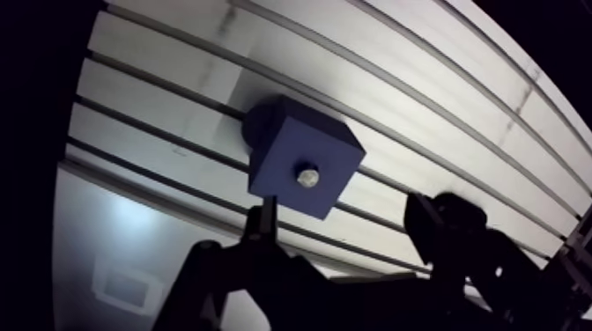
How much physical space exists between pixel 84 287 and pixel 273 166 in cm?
35.3

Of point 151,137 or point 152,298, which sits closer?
point 151,137

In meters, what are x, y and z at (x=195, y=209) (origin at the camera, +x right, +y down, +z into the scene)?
(-0.100, 0.045, 0.373)

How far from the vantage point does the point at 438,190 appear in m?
0.384

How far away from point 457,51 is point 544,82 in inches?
5.97

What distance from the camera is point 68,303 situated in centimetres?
42.0

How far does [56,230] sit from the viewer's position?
0.357m

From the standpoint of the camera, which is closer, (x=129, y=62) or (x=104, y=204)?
(x=129, y=62)

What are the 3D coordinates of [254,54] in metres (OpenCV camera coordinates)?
(-0.027, -0.106, 0.299)

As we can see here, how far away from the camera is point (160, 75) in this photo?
11.80 inches

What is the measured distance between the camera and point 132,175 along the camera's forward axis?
0.347m

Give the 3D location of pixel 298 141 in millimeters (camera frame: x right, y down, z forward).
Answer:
(12, -22, 266)

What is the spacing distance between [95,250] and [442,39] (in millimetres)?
473

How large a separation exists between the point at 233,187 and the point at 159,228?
0.101m

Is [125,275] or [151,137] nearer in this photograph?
[151,137]

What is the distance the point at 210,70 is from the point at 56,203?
24.8 cm

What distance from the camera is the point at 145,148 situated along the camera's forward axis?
0.333 meters

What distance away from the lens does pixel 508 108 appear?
34.9cm

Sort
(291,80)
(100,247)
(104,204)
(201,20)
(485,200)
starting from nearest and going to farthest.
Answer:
(201,20) < (291,80) < (104,204) < (100,247) < (485,200)

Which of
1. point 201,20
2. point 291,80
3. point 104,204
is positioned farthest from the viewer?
point 104,204

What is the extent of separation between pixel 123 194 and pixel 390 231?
0.322 m

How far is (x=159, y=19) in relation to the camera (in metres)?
0.276

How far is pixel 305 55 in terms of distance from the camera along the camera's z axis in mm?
303
